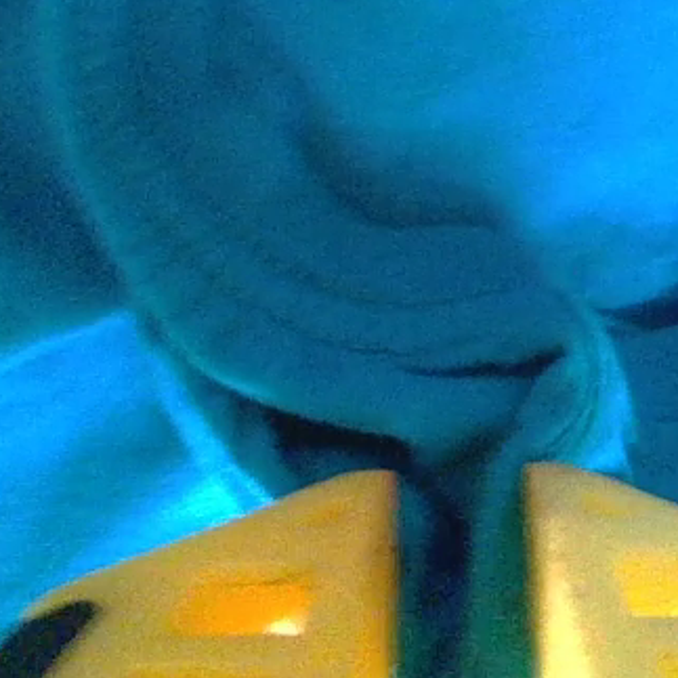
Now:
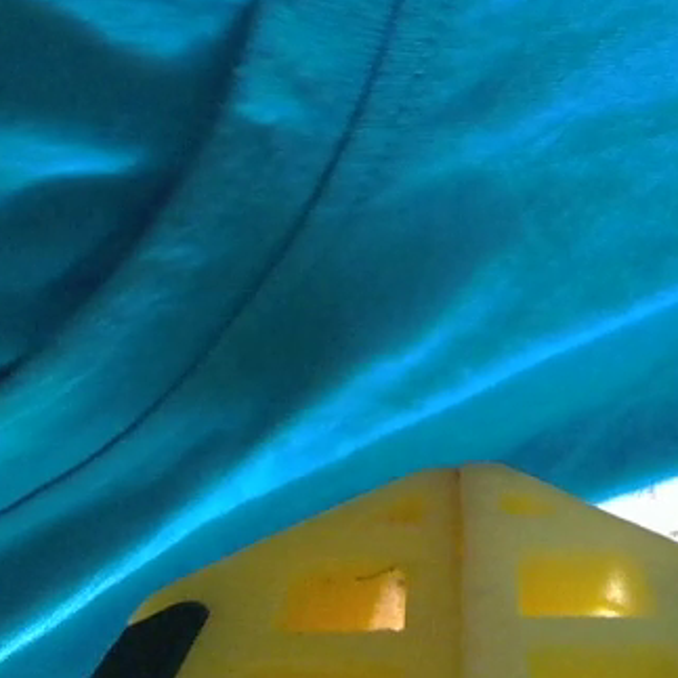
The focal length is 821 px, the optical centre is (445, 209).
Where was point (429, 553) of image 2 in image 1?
on the gripper
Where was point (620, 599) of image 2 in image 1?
on the gripper
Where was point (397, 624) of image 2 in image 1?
on the gripper
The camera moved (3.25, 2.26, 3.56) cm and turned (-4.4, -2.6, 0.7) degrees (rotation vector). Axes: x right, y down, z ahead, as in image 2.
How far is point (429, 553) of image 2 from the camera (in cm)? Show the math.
Same point in image 1: it moves with the camera, so can't triangulate
Depth by eye: about 7.1 cm
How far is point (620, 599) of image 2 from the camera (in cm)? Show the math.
Same point in image 1: it moves with the camera, so can't triangulate
Depth by eye: about 7.0 cm
